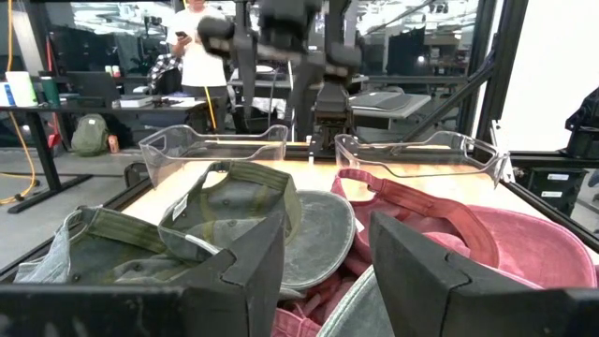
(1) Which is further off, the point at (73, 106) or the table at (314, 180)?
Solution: point at (73, 106)
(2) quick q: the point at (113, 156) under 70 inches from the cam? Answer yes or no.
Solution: No
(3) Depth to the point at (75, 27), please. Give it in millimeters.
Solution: 3652
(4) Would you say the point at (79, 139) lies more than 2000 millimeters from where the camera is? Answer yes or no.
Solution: Yes
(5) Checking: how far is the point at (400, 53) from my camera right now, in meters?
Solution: 3.506
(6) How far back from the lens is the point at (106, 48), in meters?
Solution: 3.777
